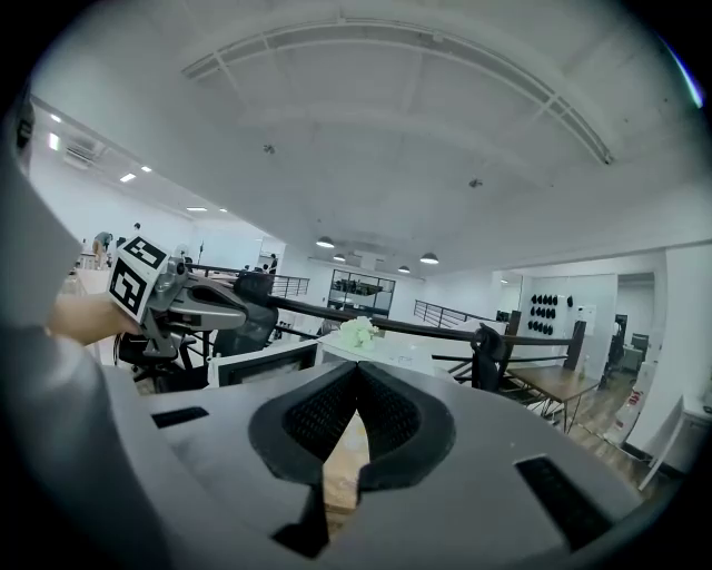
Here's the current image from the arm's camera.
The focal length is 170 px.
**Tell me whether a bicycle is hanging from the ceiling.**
No, there is no bicycle hanging from the ceiling.

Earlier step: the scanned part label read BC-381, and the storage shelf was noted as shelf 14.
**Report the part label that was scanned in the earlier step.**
The scanned part label was BC-381.

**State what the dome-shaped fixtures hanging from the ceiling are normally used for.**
Lighting the room

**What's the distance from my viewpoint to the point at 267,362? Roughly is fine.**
0.46 metres.

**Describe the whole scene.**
This is a fisheye view of a bright indoor space with white walls, a high white ceiling and several dome-shaped lamps. A gripper with dark textured fingers fills the foreground, and on the left a hand is near another device carrying black-and-white square markers. Behind them are dark railings, a pale green flower-like bunch, and a wooden table on the right.

